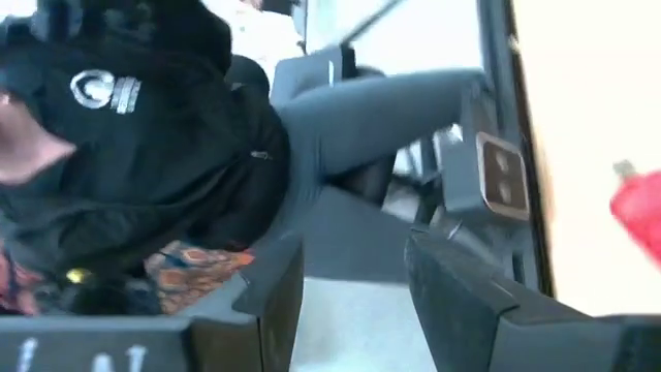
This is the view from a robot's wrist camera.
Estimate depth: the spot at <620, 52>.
18.3 cm
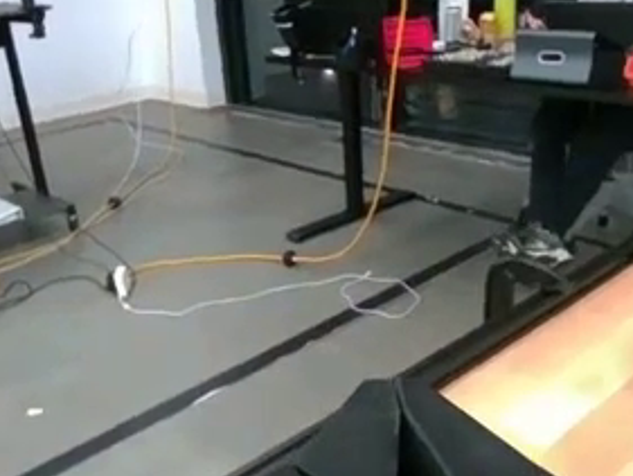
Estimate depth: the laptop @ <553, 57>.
197.3 cm
